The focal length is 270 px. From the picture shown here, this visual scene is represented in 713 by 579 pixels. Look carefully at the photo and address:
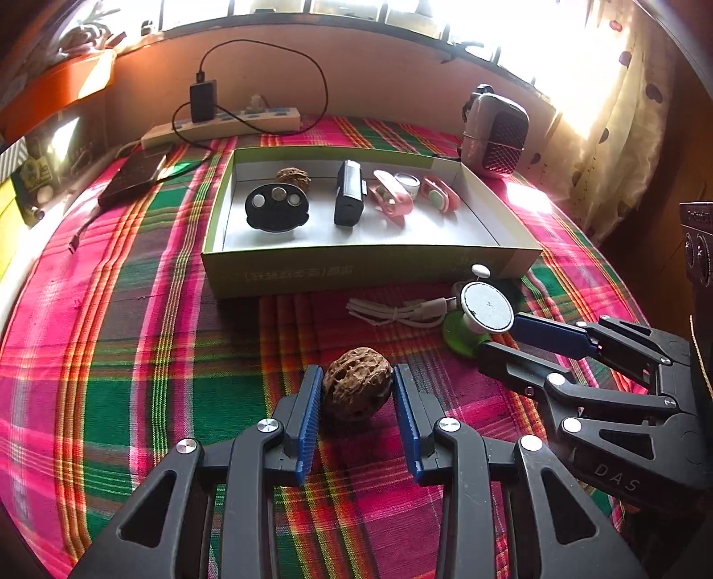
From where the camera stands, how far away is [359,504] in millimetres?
94

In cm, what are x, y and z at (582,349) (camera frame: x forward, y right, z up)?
(11.5, 12.7, -2.6)

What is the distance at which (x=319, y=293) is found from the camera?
0.16 m

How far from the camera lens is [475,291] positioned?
14.0 centimetres

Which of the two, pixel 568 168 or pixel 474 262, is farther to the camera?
pixel 568 168

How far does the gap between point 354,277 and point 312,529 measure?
133 millimetres

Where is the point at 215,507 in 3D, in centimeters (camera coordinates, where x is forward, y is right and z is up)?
(8.2, -6.1, -8.9)

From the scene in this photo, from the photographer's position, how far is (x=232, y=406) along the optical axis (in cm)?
11.2

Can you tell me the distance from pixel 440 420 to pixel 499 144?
38.4cm

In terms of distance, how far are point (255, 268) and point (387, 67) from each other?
51.1 cm

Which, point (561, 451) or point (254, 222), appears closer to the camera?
point (561, 451)

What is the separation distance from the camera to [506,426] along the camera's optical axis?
0.411ft

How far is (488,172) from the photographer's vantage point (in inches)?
13.38

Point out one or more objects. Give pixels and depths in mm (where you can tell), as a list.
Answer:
- open box [370, 267]: 155 mm
- loose walnut [357, 383]: 104 mm
- plaid cloth [134, 356]: 113 mm
- white cable [392, 312]

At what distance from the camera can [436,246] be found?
15.2 cm

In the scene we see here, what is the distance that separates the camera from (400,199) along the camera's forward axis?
0.21m

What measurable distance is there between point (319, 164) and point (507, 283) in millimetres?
199

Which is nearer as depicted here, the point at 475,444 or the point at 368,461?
the point at 475,444
